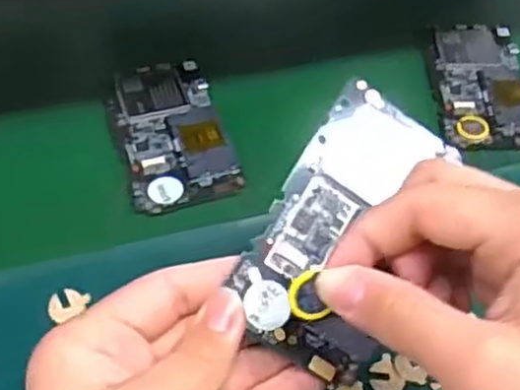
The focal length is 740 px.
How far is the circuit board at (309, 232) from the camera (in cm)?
31.6
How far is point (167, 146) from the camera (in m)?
0.459
